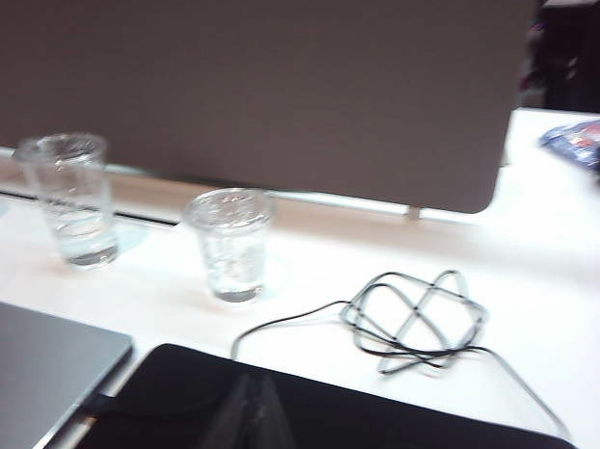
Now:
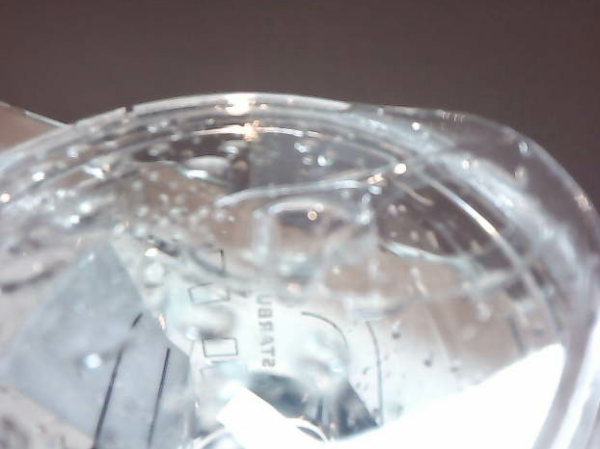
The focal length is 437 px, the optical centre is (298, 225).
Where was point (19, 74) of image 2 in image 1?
out of view
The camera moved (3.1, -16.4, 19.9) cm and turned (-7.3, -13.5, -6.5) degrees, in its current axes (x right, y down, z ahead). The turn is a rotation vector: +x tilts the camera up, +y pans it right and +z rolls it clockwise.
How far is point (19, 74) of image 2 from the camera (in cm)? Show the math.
In image 1: out of view, so can't triangulate
Estimated depth ≈ 71.0 cm
